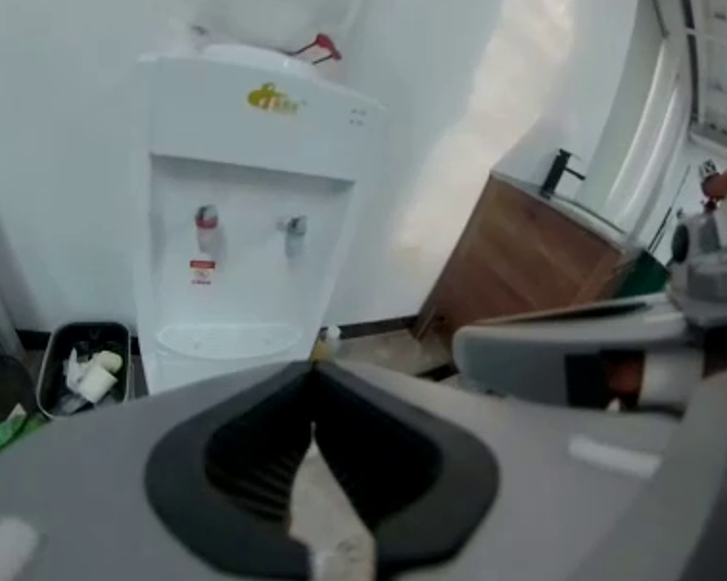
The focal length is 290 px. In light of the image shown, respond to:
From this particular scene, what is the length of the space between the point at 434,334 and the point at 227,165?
47.89 inches

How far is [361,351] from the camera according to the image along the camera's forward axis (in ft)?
3.763

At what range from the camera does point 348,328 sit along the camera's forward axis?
110.8cm

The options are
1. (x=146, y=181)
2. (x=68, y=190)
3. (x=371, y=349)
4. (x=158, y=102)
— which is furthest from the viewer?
(x=371, y=349)

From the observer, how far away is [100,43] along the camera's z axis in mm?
231

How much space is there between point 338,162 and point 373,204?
452mm

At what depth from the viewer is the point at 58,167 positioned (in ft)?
1.058

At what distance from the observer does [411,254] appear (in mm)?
974

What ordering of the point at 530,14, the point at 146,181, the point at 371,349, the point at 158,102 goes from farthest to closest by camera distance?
the point at 371,349, the point at 530,14, the point at 146,181, the point at 158,102

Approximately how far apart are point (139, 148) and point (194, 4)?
7.59 inches

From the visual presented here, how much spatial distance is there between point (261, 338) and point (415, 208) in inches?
23.21

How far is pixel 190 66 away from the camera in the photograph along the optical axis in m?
0.178

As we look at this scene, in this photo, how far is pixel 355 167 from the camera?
327 mm

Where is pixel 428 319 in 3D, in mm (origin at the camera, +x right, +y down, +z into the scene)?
(265, 120, 1221)

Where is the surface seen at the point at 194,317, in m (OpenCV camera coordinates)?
(-0.258, 0.052, 0.409)

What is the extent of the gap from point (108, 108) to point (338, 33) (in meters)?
0.423

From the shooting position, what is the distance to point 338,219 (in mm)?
378

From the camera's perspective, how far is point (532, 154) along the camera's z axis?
96.0 centimetres

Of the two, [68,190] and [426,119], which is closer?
[68,190]

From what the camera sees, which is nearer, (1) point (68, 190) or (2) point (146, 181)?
(2) point (146, 181)

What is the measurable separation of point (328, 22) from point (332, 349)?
870 millimetres

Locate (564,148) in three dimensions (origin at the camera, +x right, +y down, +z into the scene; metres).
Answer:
(0.891, -0.545, 1.060)

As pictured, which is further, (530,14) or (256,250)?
(530,14)
